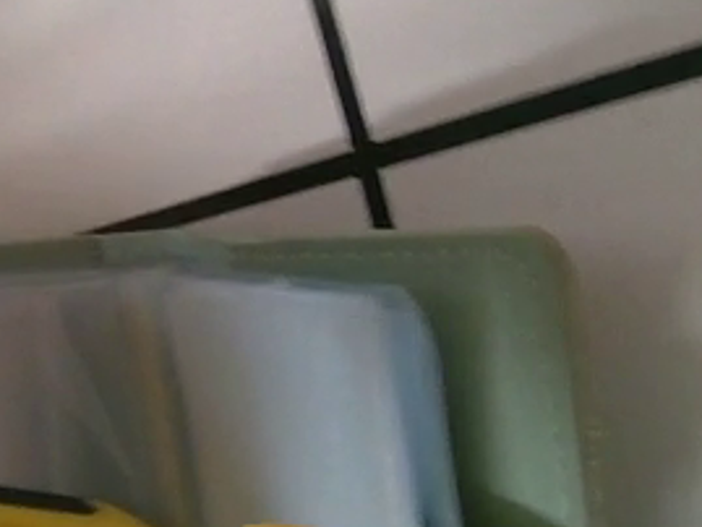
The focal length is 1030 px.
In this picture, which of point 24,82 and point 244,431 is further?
point 24,82

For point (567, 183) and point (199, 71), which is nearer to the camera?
point (567, 183)

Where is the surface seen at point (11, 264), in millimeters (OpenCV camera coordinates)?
(-65, 0, 191)

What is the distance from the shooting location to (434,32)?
14.0 centimetres

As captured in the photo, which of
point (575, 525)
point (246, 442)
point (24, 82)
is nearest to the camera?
point (575, 525)

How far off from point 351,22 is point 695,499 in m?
0.07

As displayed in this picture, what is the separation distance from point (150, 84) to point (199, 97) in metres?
0.01

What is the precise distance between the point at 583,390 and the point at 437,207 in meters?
0.03

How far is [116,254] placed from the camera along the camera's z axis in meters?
0.18

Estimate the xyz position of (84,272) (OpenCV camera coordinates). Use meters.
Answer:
(-0.046, 0.002, 0.175)

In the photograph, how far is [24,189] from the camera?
19.5cm

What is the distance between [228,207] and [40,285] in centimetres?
4.1

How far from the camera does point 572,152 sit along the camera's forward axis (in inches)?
5.22

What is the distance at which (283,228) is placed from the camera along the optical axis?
6.32 inches

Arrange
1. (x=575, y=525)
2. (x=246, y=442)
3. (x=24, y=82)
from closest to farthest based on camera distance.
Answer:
(x=575, y=525) → (x=246, y=442) → (x=24, y=82)

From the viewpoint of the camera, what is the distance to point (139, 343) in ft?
0.55

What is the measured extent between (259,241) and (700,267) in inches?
2.47

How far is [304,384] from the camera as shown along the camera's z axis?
0.457ft

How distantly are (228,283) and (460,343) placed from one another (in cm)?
3.5

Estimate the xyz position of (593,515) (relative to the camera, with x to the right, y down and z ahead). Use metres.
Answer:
(0.028, 0.029, 0.128)

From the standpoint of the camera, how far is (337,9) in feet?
0.48

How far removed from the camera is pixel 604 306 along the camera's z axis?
5.29 inches

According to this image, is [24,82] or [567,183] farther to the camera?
[24,82]
